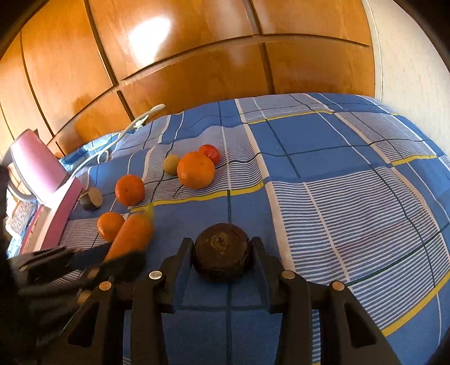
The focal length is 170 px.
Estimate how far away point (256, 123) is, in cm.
26.3
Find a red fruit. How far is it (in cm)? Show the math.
Position in the image: (208, 150)
Edge pixels: (202, 145), (220, 160)
Apparent size = √((220 - 202)² + (160 - 145)²) = 23 px
Actual size ≈ 2.7 cm
Distance = focal length · actual size / apparent size = 170 · 2.7 / 23 = 20.0 cm
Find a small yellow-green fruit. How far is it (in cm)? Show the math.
Position in the image: (171, 162)
Edge pixels: (169, 174), (173, 154)
Apparent size = √((173 - 169)² + (174 - 154)²) = 20 px
Actual size ≈ 2.7 cm
Distance = focal length · actual size / apparent size = 170 · 2.7 / 20 = 23.0 cm
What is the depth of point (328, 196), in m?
0.13
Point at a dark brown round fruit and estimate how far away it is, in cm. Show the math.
Position in the image: (222, 246)
Edge pixels: (193, 250), (249, 255)
Apparent size = √((249 - 193)² + (255 - 250)²) = 56 px
Actual size ≈ 3.6 cm
Distance = focal length · actual size / apparent size = 170 · 3.6 / 56 = 10.9 cm
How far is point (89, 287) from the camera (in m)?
0.07
